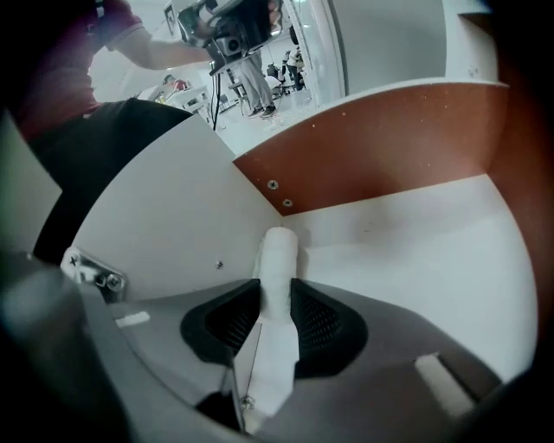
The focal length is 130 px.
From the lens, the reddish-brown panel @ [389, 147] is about 75 mm away.
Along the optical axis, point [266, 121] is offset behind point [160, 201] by 1249 mm.
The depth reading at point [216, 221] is 95 mm.
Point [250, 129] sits 1339 mm from the camera.
